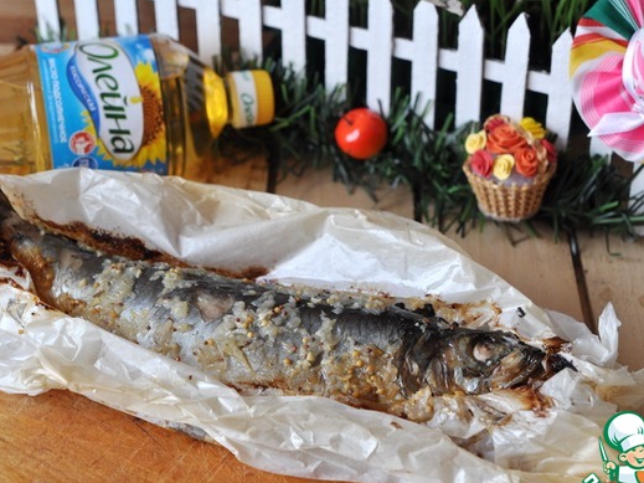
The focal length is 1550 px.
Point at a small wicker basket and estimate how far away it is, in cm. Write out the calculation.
Pixel: (509, 195)
Opposite edges: (475, 195), (544, 195)
Size in pixels = 544 - 475 = 69 px
Physical size: about 3.5 cm
Distance from the camera = focal length * physical size / size in pixels = 1550 * 3.5 / 69 = 78.6 cm
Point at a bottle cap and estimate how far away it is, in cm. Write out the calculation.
Pixel: (251, 97)
Opposite edges: (248, 70), (253, 126)
Size in pixels = sqrt((253 - 248)^2 + (126 - 70)^2) = 56 px
Physical size: about 3.1 cm
Distance from the camera = focal length * physical size / size in pixels = 1550 * 3.1 / 56 = 85.8 cm
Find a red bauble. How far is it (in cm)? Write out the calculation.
Pixel: (361, 133)
Opposite edges: (335, 130), (386, 135)
Size in pixels = sqrt((386 - 335)^2 + (135 - 130)^2) = 51 px
Physical size: about 2.8 cm
Distance from the camera = focal length * physical size / size in pixels = 1550 * 2.8 / 51 = 85.1 cm
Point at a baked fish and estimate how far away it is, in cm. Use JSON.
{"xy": [264, 323], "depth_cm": 69.7}
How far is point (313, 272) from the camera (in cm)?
76.6
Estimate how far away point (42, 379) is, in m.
0.69
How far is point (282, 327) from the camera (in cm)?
69.6
